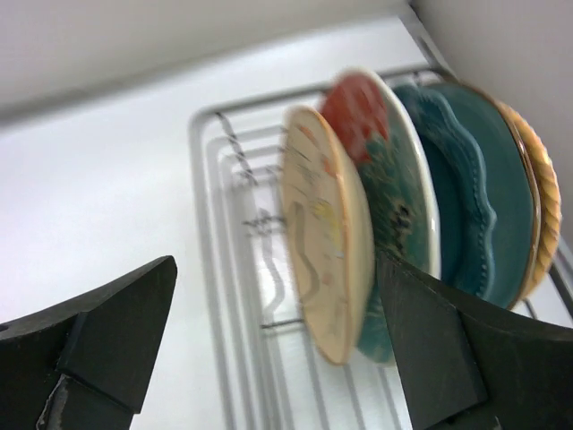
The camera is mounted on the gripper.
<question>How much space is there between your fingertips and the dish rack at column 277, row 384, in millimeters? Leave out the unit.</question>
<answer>238</answer>
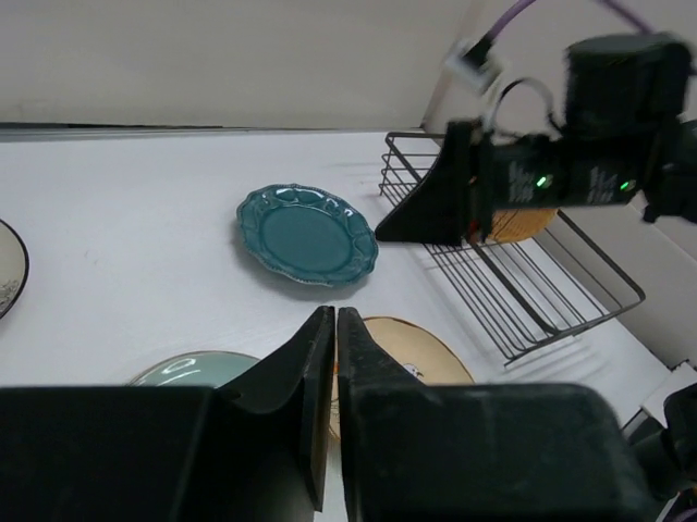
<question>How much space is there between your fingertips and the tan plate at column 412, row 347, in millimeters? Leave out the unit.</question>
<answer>393</answer>
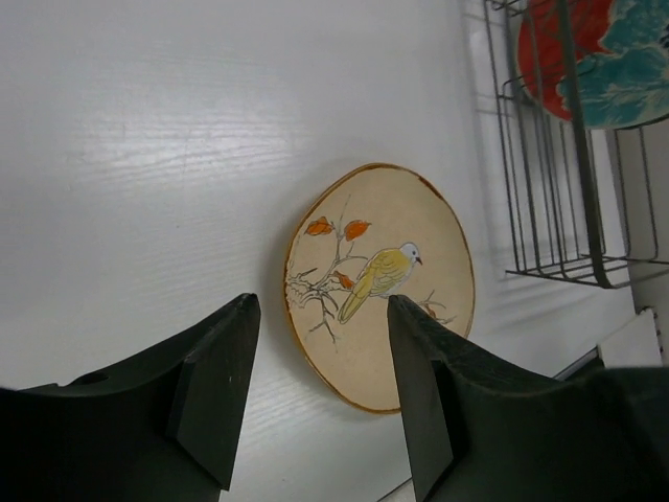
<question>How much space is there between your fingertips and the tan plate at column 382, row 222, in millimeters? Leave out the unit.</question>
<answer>210</answer>
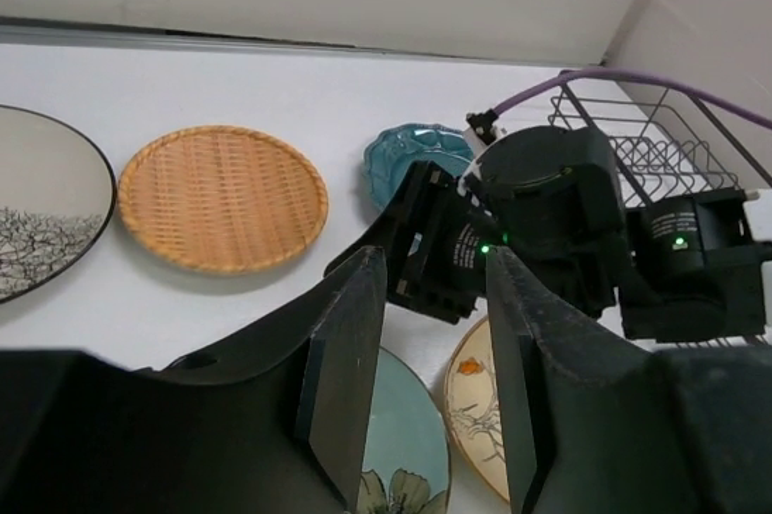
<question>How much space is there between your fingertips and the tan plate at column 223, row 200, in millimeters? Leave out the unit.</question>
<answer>414</answer>
